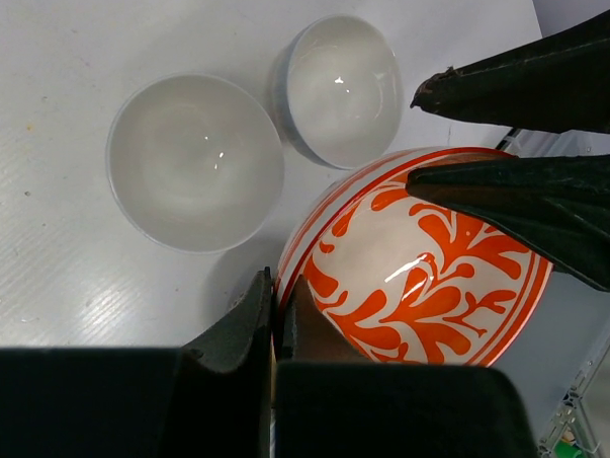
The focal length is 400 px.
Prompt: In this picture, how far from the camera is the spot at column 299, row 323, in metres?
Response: Depth: 0.094 m.

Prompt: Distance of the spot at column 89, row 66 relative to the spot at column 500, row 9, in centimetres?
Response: Close to 48.3 cm.

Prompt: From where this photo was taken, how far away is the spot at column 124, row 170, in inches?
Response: Approximately 10.0 in.

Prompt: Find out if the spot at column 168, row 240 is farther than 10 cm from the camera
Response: Yes

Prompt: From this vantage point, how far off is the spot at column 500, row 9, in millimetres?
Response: 498 mm or so.

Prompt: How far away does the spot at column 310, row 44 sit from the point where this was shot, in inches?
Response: It's roughly 12.1 in from the lens.

